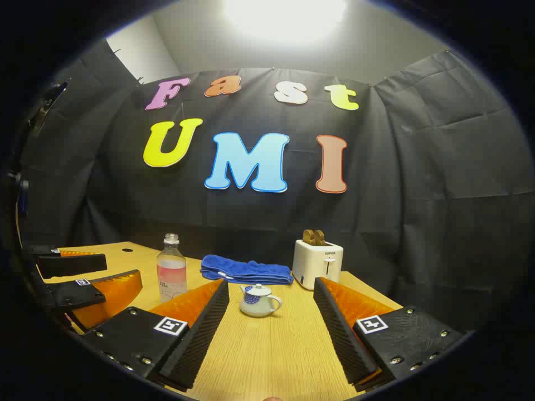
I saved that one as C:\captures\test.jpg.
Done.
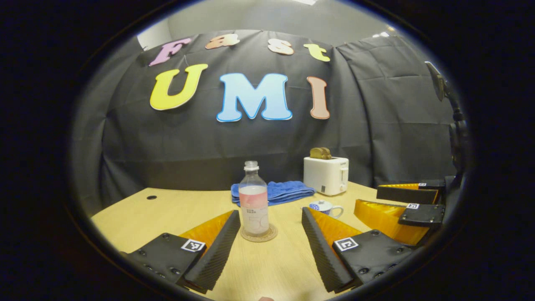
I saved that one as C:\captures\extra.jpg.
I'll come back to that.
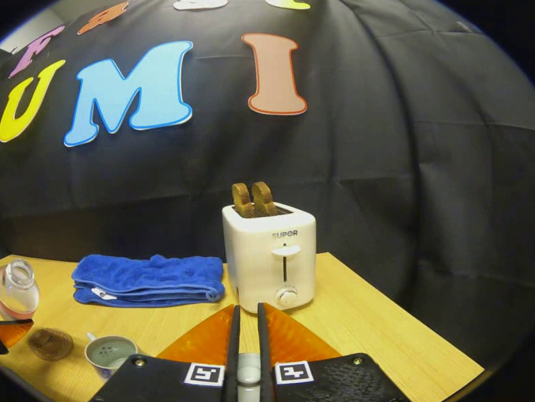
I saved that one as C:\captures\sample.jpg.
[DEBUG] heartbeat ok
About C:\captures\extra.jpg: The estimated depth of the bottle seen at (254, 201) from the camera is 24.7 centimeters.
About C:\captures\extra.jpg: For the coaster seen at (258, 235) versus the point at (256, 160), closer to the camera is the coaster seen at (258, 235).
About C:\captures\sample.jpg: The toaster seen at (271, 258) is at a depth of 27.3 centimeters.
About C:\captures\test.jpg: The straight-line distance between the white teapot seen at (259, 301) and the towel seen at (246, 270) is 26.5 centimeters.
